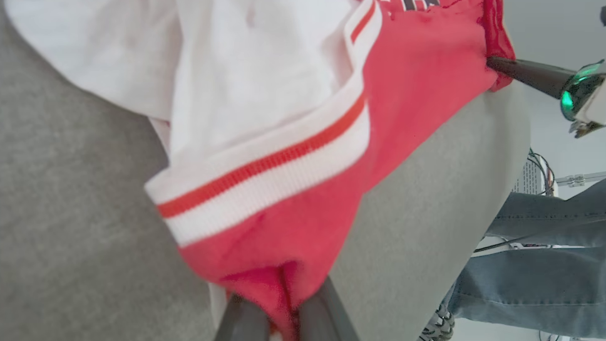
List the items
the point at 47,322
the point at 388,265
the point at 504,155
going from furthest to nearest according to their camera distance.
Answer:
the point at 504,155 > the point at 388,265 > the point at 47,322

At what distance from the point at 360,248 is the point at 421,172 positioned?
0.079 meters

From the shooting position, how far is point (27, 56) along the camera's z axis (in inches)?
3.68

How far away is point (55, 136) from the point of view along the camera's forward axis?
0.095 meters

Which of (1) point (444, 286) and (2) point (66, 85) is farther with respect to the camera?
(1) point (444, 286)

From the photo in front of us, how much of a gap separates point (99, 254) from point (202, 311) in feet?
0.143

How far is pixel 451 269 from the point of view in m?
0.250

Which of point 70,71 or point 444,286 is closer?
point 70,71

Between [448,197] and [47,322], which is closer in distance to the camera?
[47,322]

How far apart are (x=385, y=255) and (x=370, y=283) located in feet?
0.067

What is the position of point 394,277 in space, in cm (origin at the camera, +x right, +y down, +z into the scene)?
(5.8, 6.8, 19.8)

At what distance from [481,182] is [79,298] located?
30.8 centimetres

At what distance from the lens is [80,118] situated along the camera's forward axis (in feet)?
0.328

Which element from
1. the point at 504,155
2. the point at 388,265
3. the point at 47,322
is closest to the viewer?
the point at 47,322

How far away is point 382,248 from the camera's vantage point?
7.45 inches

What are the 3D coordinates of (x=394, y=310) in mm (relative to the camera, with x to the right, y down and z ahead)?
(58, 89, 198)

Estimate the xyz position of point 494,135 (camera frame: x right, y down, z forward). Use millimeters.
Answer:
(191, -35, 319)

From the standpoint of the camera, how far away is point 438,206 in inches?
9.20

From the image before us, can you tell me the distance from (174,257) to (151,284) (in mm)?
12

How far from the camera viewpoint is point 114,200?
103mm

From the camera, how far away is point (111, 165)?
0.103 meters

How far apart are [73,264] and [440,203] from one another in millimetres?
228

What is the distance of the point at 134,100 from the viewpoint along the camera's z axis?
0.353 ft
